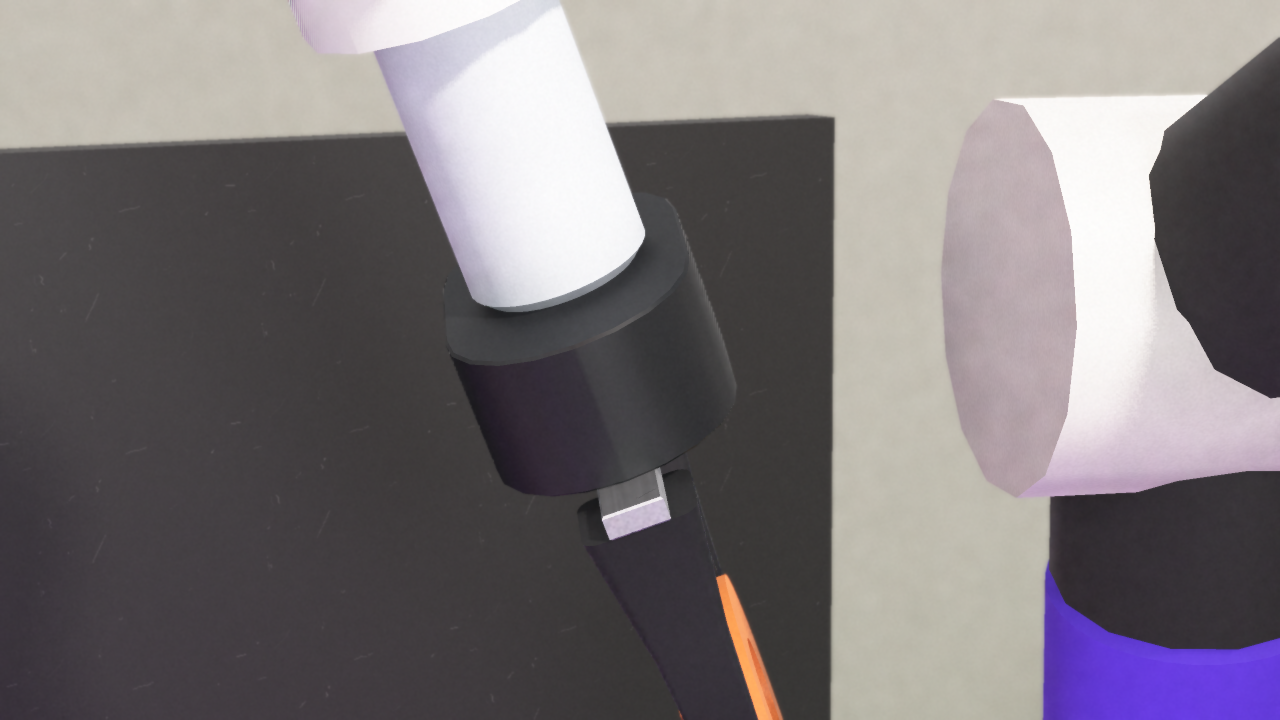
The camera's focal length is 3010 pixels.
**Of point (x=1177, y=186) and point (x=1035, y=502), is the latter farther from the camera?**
Yes.

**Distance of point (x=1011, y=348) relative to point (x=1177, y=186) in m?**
0.06 meters.

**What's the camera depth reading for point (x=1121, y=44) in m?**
3.66 meters.

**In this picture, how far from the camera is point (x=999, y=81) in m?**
3.61 meters.

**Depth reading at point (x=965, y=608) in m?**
3.69 meters.

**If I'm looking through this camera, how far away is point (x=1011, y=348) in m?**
0.62 meters.

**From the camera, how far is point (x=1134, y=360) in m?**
0.59 meters.

